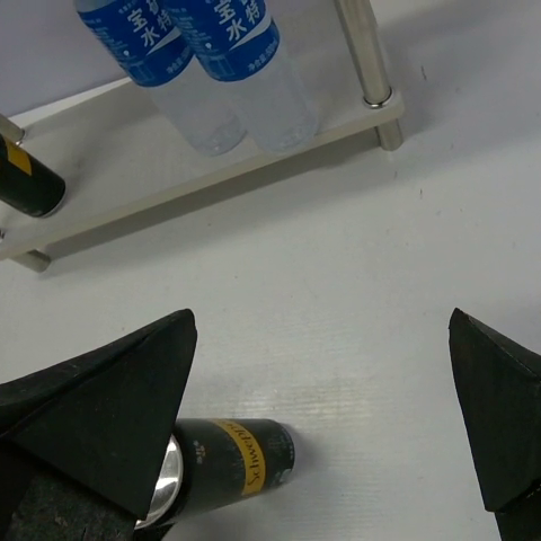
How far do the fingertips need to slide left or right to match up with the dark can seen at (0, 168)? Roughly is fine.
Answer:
left 33 cm
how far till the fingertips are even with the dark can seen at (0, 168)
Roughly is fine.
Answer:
27 cm
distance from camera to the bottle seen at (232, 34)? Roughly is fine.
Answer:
30 cm
